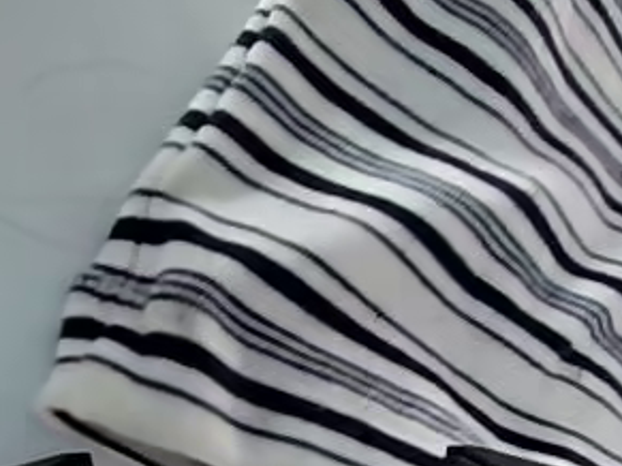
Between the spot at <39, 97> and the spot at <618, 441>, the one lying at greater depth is the spot at <618, 441>.
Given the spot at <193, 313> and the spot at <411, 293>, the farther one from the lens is the spot at <411, 293>.
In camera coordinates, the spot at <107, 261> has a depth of 11 cm.
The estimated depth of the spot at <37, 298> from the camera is 11 cm.
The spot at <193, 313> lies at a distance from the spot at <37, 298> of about 3 cm.
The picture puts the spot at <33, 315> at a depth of 11 cm.
